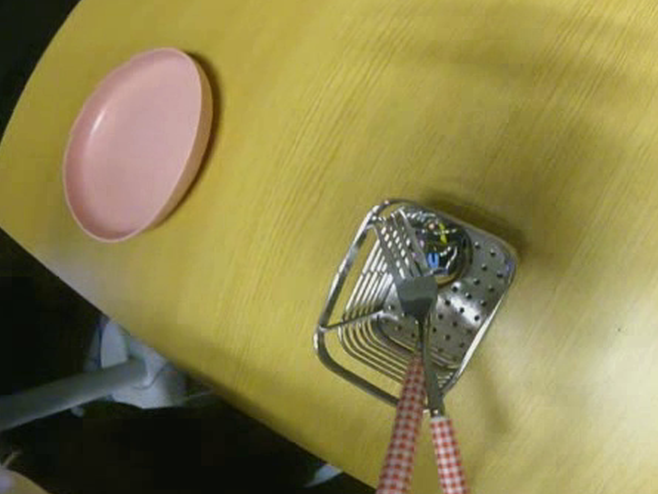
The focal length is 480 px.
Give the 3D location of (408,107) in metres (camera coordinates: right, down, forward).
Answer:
(0.051, -0.117, 0.335)

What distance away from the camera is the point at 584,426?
0.264 meters

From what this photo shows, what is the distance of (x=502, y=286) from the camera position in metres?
0.275

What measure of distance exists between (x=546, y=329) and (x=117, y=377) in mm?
1608

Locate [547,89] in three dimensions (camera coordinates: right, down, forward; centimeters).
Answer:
(13.7, -13.2, 29.4)

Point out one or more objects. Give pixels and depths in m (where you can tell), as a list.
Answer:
- pink plate (138,145): 0.447 m
- spoon (454,484)
- wire cutlery holder (467,312)
- fork (399,432): 0.203 m

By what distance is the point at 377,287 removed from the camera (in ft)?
1.021

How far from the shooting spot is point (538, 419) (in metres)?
0.279

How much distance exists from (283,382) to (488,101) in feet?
0.934

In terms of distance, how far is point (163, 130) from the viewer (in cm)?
43.2

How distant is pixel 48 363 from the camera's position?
5.534 feet

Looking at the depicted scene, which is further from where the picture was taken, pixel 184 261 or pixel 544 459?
pixel 184 261

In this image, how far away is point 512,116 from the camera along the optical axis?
30.3 cm

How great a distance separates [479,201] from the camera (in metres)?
0.308

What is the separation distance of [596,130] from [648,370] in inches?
7.30

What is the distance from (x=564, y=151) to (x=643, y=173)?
0.055m

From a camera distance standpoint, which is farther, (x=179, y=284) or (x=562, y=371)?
(x=179, y=284)

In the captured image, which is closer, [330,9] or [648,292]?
[648,292]
